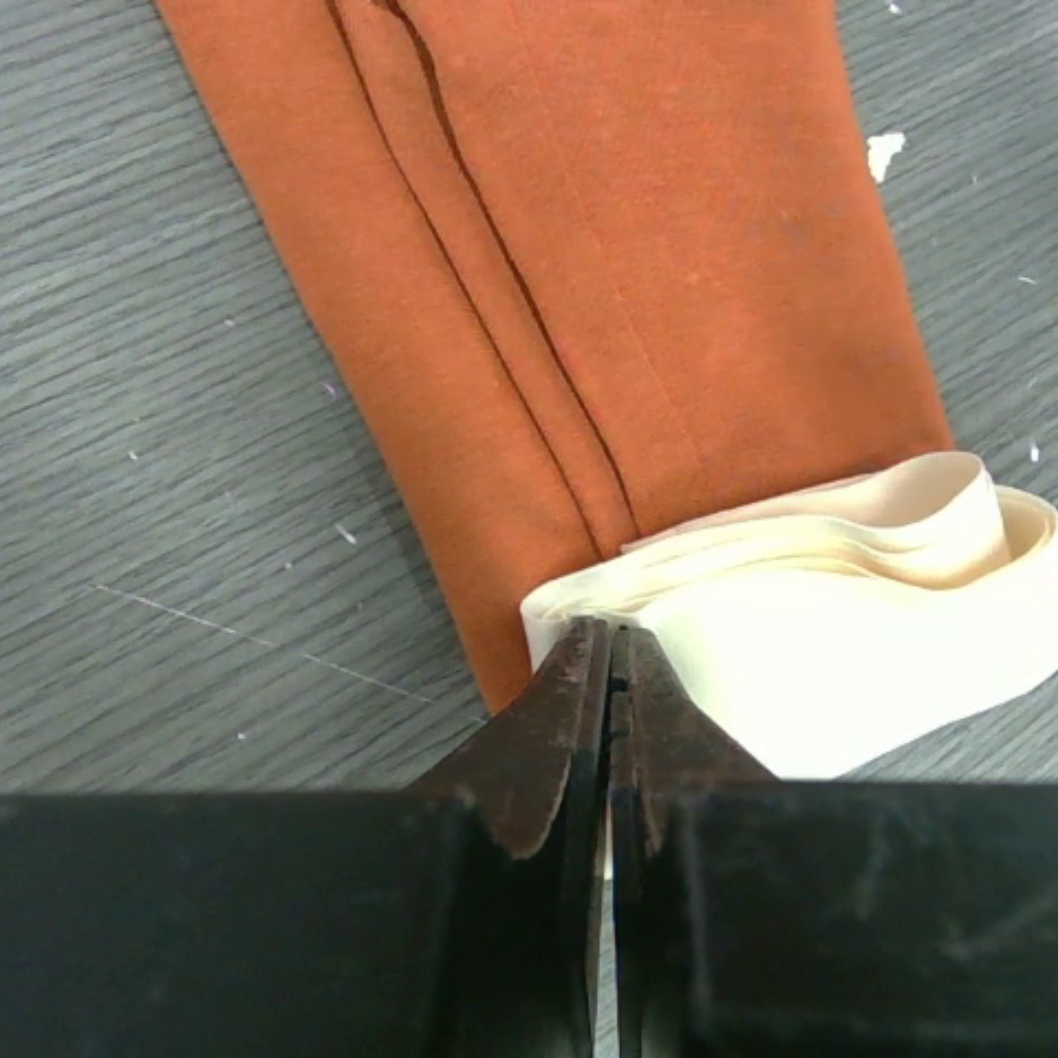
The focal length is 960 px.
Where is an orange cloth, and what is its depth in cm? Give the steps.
Position in the image: (560, 181)
Endpoints: (333, 351), (851, 106)
Size in the image = sqrt((851 - 333)^2 + (351 - 106)^2) = 573 px
True size: about 9.3 cm
Depth = focal length * true size / size in the image = 960 * 9.3 / 573 = 15.6 cm
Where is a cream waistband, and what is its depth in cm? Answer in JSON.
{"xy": [851, 605], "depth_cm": 14.5}
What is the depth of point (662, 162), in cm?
14.9
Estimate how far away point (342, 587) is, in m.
0.144
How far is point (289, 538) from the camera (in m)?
0.141
